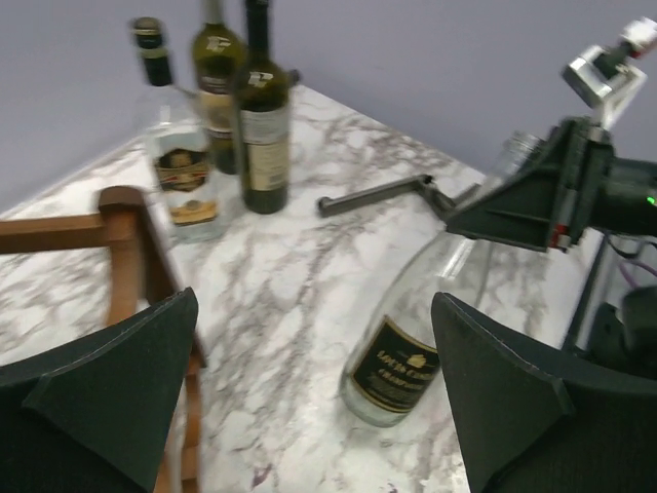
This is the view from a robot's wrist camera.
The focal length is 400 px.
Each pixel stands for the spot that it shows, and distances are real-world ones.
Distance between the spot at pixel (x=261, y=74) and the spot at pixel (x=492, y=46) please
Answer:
Around 38.2 cm.
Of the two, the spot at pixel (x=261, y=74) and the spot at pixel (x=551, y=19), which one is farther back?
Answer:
The spot at pixel (x=551, y=19).
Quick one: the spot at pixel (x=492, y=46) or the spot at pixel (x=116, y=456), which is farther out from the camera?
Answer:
The spot at pixel (x=492, y=46).
